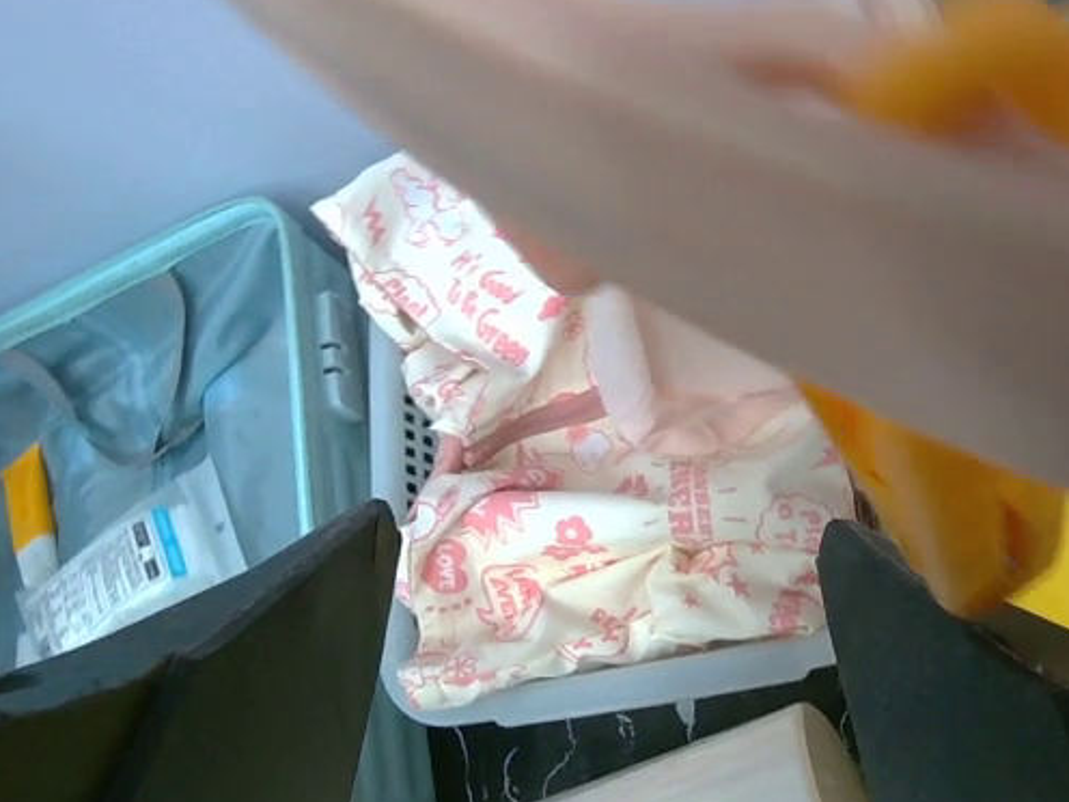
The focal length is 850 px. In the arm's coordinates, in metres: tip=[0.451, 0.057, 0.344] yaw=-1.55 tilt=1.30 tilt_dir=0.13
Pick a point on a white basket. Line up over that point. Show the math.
White basket: at (399, 434)
Going straight down, the gripper lands at: (805, 681)
Error right in the picture ~ -0.204 m
Error up in the picture ~ 0.139 m
Picture right, in the arm's axes = (cos(yaw), sin(yaw)) = (cos(-1.55), sin(-1.55)) = (0.021, -1.000)
Picture up, in the arm's axes = (-sin(yaw), cos(yaw)) = (1.000, 0.021)
Move = error right * picture right + error up * picture up = -0.204 * (0.021, -1.000) + 0.139 * (1.000, 0.021) = (0.135, 0.207) m
Goal = tip + move = (0.451, 0.057) + (0.135, 0.207) = (0.586, 0.264) m
Distance to move = sqrt(0.135**2 + 0.207**2) = 0.247 m
Lined up before the move (within 0.02 m)? 0.247 >= 0.02, so no
